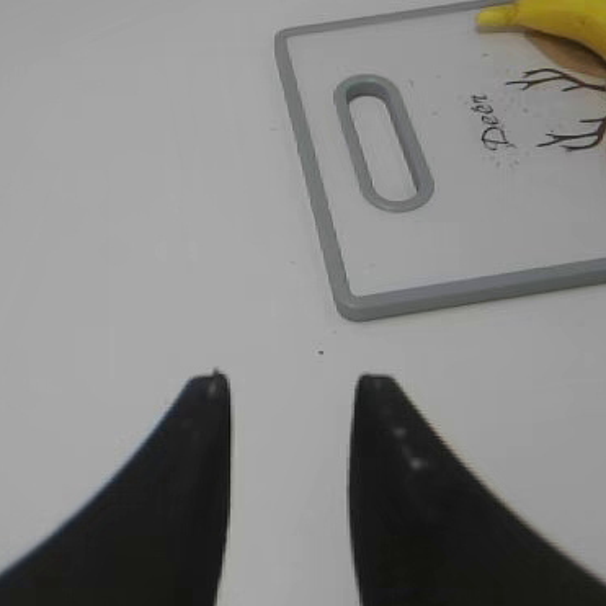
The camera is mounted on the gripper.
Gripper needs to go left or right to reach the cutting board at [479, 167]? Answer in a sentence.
To reach the cutting board at [479, 167], the hand has to go right.
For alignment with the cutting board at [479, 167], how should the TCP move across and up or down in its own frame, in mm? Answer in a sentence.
The in-plane displacement from the gripper axis to the cutting board at [479, 167] amounts to 108 mm to the right and 54 mm down.
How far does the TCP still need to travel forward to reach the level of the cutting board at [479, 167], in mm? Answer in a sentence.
The along-axis distance from the fingertips to the cutting board at [479, 167] works out to 327 mm.
